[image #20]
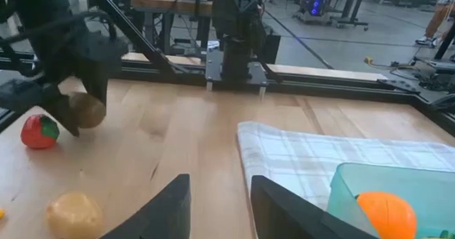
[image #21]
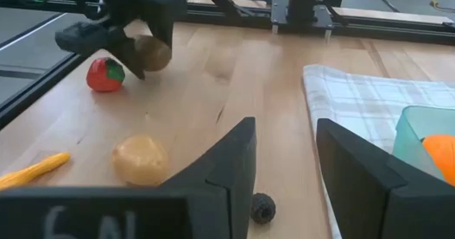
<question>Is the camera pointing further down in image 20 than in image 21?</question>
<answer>no</answer>
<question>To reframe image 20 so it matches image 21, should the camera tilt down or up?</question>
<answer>down</answer>
